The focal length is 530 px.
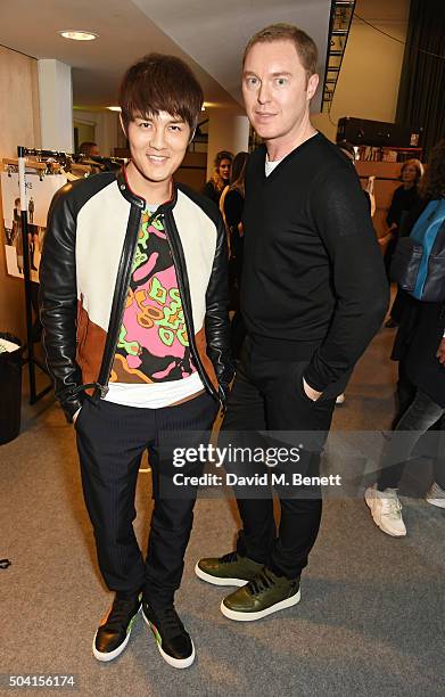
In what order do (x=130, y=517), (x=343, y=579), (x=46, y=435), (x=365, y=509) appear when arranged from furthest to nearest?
(x=46, y=435) > (x=365, y=509) > (x=343, y=579) > (x=130, y=517)

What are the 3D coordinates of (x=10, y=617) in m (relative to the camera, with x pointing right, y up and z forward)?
(-0.65, -0.83, 1.63)

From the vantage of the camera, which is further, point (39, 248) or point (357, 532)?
point (39, 248)

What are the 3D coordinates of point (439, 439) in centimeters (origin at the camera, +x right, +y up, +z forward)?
(104, -43, 255)

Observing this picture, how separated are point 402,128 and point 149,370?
7.90 m

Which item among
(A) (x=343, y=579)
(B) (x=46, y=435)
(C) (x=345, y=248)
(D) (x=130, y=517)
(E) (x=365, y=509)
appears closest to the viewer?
(C) (x=345, y=248)

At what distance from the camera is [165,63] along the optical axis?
3.75ft

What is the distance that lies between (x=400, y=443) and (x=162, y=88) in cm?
164

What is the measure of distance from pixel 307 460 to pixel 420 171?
191 inches

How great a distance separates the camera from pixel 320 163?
124cm

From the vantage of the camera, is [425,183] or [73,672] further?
[425,183]

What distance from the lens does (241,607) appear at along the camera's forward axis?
1.67 meters

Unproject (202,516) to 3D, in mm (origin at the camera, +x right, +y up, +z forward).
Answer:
(-85, -693, 2195)

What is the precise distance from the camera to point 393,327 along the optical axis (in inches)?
208

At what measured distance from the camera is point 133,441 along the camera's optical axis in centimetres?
133

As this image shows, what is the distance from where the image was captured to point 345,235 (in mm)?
1186

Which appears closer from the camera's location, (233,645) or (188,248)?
(188,248)

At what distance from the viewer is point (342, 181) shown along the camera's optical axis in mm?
1201

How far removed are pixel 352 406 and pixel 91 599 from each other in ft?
7.05

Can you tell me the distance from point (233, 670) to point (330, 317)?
40.6 inches

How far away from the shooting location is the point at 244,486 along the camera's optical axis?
5.49 feet

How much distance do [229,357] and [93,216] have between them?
1.74ft

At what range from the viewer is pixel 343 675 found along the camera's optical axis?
1.50 metres
